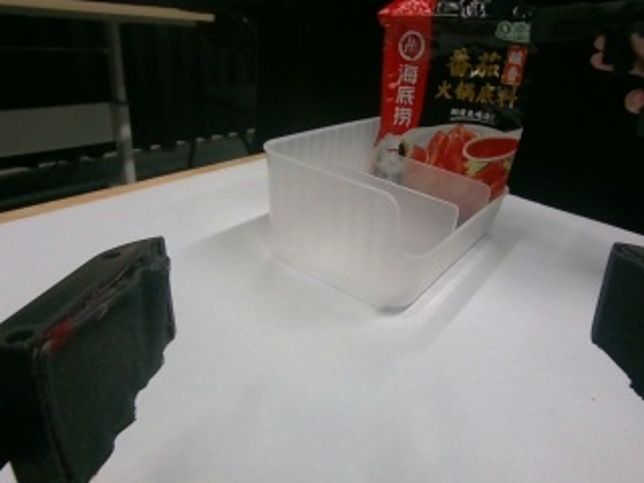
Prompt: Report the depth value at the spot at 598,262. Give it in centimeters. Digits only.
Response: 41.7

Prompt: Which is closer: the spot at 463,337, the spot at 510,419?
Response: spot at 510,419

Prompt: The spot at 147,153 is how far from the camera in centimeters? Digits only.
Response: 240.1

Prompt: The spot at 143,252 is how far from the camera in centimeters? Digits only.
Response: 8.4

Prompt: The spot at 57,264 nearer to the lens than the spot at 636,453? Yes or no?
Response: No

Prompt: Measure the straight-line distance from the spot at 510,419 to the spot at 147,153. Give it in centimeters. Digits only.
Response: 246.7

